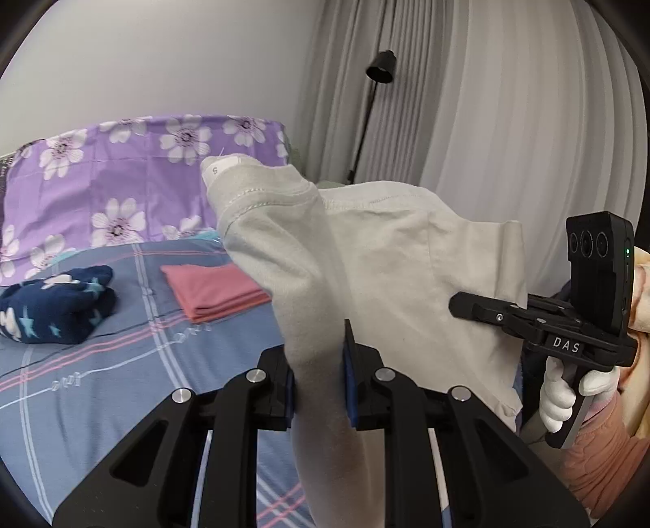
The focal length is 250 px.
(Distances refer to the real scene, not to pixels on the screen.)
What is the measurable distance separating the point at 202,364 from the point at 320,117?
1.494 metres

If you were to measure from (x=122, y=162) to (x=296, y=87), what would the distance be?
1.178m

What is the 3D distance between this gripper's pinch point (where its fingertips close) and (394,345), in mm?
56

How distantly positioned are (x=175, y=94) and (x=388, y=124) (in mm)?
1078

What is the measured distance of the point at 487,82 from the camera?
2.275 ft

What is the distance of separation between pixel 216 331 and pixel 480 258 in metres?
0.374

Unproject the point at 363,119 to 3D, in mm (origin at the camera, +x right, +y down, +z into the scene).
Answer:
(221, -783, 1174)

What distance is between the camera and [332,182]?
4.299 ft

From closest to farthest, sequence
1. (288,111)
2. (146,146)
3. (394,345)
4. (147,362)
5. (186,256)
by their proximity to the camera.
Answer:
(394,345), (147,362), (186,256), (146,146), (288,111)

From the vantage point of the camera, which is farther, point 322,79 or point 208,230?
point 322,79

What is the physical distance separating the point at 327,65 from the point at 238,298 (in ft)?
4.934

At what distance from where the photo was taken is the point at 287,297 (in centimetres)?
8.1

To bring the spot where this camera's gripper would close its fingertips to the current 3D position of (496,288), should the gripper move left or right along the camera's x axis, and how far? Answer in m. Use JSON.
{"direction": "right", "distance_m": 0.129}

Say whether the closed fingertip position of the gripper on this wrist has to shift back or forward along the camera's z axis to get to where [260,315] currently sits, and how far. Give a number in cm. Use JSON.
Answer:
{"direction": "forward", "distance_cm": 29.1}

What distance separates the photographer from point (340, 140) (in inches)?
51.55

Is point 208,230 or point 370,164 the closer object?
point 208,230

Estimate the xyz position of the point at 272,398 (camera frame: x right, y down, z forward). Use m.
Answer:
(-0.015, 0.041, 0.069)

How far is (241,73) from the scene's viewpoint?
3.423ft

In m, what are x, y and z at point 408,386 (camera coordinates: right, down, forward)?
(0.027, 0.037, 0.067)

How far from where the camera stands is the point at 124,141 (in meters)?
0.682

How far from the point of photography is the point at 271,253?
0.275 ft

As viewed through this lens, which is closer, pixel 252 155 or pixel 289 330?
pixel 289 330

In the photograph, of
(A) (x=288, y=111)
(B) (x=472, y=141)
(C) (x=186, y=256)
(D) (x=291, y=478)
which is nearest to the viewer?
(D) (x=291, y=478)

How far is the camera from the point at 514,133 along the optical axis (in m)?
0.708

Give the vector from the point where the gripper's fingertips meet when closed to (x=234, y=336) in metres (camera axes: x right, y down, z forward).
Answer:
(-0.140, 0.079, 0.239)

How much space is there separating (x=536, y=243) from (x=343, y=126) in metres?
1.166

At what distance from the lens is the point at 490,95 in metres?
0.710
